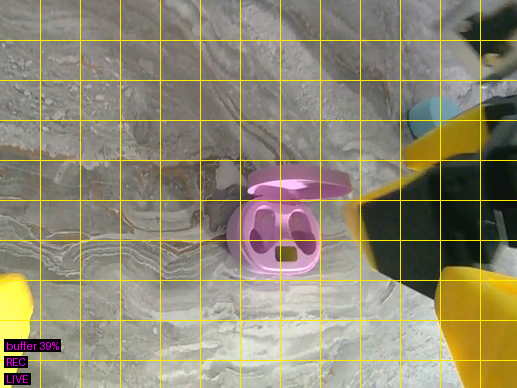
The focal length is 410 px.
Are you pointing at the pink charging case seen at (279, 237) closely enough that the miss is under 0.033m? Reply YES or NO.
NO

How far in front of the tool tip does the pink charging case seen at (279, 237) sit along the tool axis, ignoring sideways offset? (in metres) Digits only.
0.104

